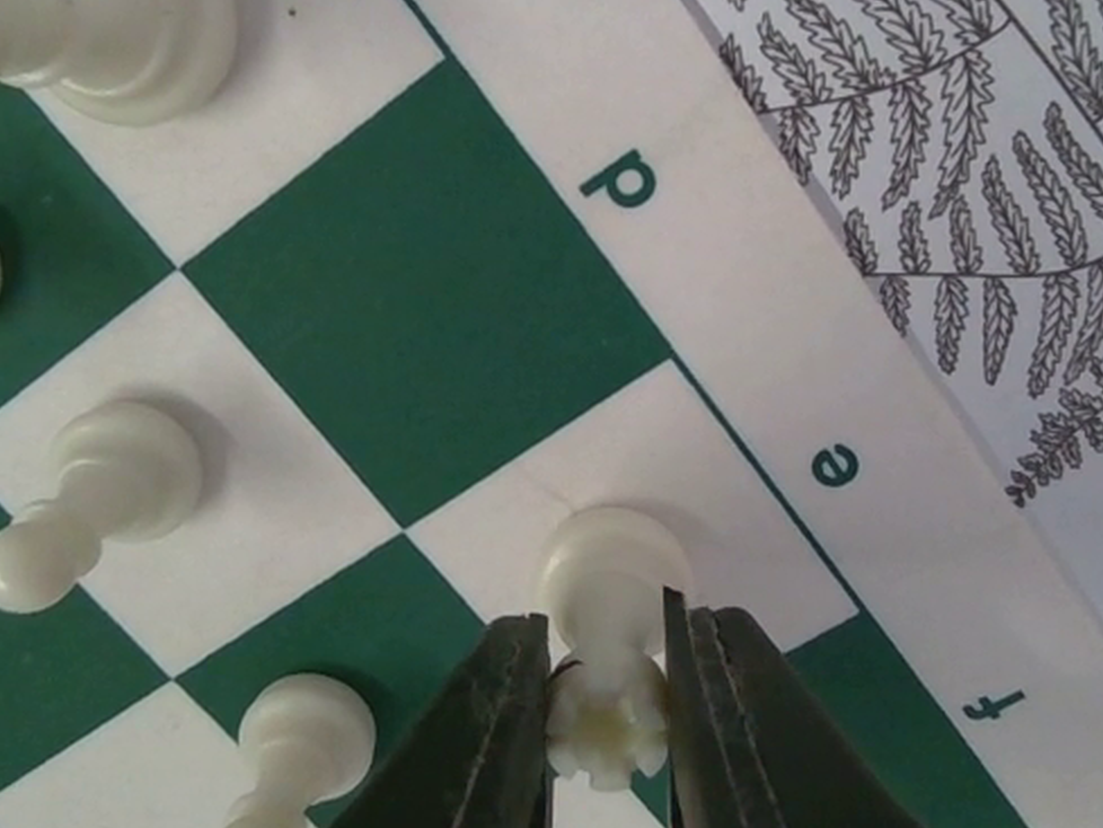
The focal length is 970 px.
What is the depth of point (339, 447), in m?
0.11
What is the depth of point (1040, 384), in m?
0.10
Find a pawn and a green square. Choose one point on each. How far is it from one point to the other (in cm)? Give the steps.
Pawn: pixel (122, 450), depth ≈ 10.0 cm
Green square: pixel (416, 289), depth ≈ 10.0 cm
Gap across the image ≈ 3.5 cm
Depth gap = 10.0 − 10.0 = 0.0 cm
Total distance = √(gap across the image² + depth gap²) = √(3.5² + 0.0²) = 3.5 cm
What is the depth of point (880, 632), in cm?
10.9
